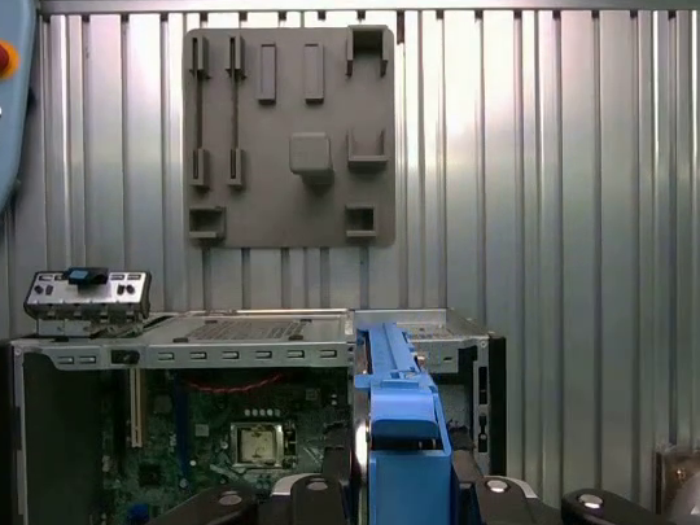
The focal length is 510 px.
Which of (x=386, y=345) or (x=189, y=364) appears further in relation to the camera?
(x=189, y=364)

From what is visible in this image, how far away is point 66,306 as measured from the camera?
388 millimetres

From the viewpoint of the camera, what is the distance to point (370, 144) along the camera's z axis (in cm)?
50.8

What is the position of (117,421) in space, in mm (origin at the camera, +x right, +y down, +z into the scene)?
(-229, 157, 506)

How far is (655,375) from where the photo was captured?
524 millimetres

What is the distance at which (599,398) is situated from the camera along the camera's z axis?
52.4cm

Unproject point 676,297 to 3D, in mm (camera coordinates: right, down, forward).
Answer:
(336, 36, 522)

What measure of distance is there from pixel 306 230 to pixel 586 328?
30.3cm

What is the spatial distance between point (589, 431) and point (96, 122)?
59.3cm

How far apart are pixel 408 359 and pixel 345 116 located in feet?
1.21

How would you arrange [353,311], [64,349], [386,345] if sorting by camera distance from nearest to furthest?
[386,345]
[64,349]
[353,311]

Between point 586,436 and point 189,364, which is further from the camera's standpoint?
point 586,436

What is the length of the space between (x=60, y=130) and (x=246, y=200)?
0.670 ft

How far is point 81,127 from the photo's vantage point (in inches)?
20.25

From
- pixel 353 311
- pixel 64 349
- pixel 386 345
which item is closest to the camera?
pixel 386 345

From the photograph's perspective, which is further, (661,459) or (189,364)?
(661,459)

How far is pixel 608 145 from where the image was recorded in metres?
0.52

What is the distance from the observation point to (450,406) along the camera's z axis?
362 mm

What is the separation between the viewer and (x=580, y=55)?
0.51 meters

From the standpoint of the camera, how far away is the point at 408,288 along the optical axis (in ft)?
1.71

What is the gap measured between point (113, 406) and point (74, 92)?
1.039ft

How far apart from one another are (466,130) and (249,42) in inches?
9.18

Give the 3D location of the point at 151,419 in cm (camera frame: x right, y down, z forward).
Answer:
(-19.5, 15.4, 50.5)
